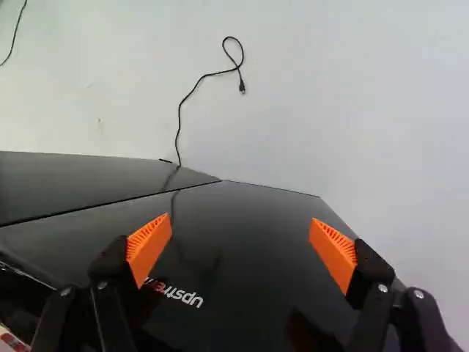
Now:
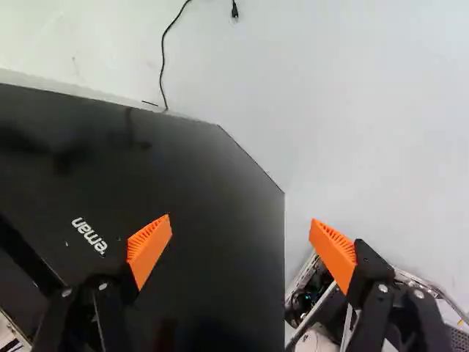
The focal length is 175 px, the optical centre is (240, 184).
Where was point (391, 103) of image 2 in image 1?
[391, 163]
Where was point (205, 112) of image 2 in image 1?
[215, 169]
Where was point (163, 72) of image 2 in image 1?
[178, 134]
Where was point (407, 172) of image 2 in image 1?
[416, 230]
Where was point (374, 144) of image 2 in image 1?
[379, 201]
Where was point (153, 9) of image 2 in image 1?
[172, 84]
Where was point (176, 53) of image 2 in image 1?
[190, 119]
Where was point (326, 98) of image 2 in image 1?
[328, 159]
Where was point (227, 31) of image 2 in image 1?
[236, 100]
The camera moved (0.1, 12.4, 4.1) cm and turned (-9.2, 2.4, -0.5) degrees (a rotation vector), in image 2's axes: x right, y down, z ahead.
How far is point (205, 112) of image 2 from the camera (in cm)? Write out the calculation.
Same point in image 1: (215, 169)
Lens distortion: small
With the camera's turn undone = (215, 169) rotated by (9.2, -2.4, 0.5) degrees = (207, 140)
Parallax in y = 140 - 112 = 28 px
Pixels from centre = 140 - 184 = -44 px
Depth = (focal length * move down - pixels from centre * move ahead) / parallax = (175 * 12.4 - (-44) * 4.1) / 28 = (2170 - (-180.4)) / 28 = 2350.4 / 28 = 83.9 cm
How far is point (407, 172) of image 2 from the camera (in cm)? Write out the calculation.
Same point in image 1: (416, 230)
Lens distortion: too large to triangulate
Depth ≈ 70.0 cm
